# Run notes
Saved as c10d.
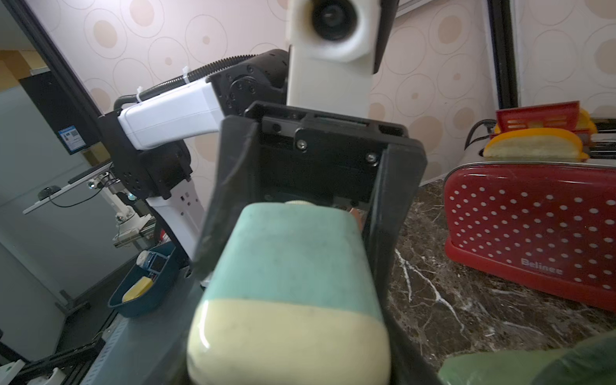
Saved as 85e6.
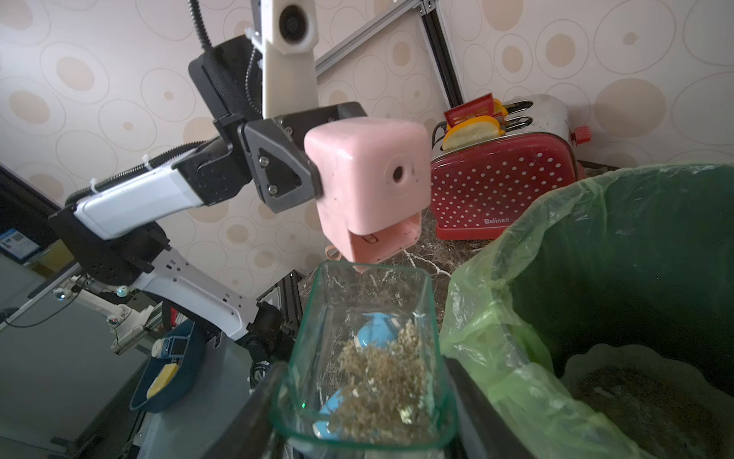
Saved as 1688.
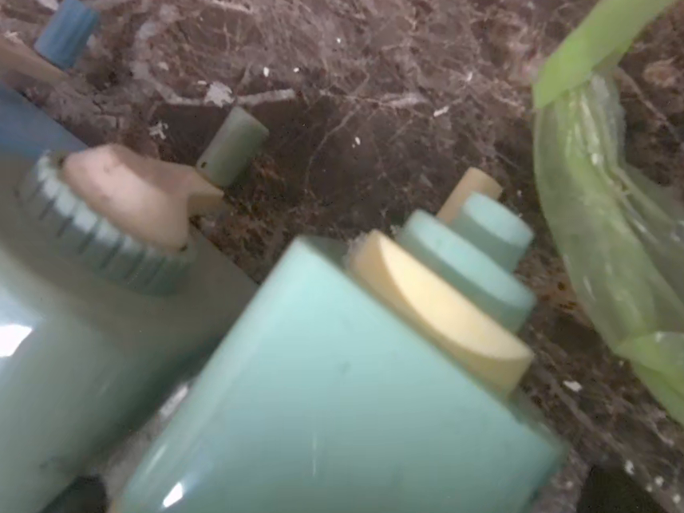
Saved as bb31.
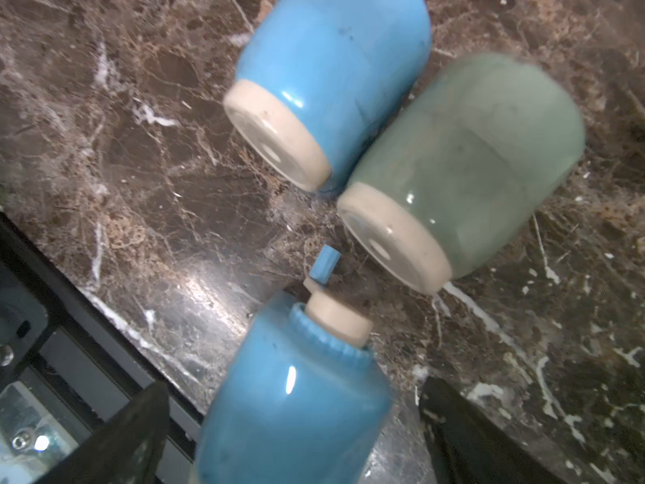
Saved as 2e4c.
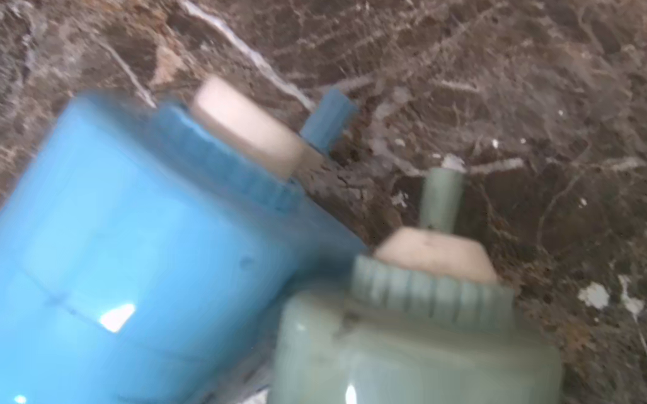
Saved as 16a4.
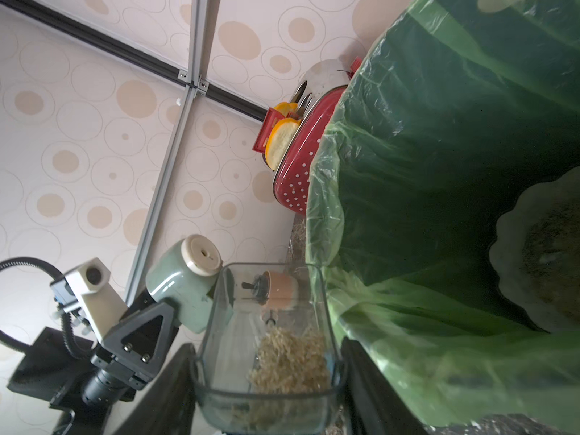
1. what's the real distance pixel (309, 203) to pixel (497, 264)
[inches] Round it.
8 inches
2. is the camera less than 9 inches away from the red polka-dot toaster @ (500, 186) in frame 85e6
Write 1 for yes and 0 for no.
0
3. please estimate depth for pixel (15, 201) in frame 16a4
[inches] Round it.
22 inches
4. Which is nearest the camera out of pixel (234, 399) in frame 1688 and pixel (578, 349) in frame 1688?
pixel (234, 399) in frame 1688
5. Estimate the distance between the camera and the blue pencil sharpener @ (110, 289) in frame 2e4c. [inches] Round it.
3 inches
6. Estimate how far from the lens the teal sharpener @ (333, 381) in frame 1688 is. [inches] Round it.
3 inches
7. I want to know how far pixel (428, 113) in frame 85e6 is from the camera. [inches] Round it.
33 inches
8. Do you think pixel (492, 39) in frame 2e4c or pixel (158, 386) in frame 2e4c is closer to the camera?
pixel (158, 386) in frame 2e4c
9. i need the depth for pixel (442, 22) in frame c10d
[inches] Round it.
25 inches
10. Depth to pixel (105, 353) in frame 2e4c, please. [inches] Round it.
3 inches
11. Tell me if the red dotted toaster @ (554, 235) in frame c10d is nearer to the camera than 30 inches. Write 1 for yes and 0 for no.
1
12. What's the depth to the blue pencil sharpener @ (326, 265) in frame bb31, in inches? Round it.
6 inches
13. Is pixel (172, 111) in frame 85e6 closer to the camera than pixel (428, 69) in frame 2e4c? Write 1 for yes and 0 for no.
0
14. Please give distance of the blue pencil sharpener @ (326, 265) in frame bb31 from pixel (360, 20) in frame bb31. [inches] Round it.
4 inches
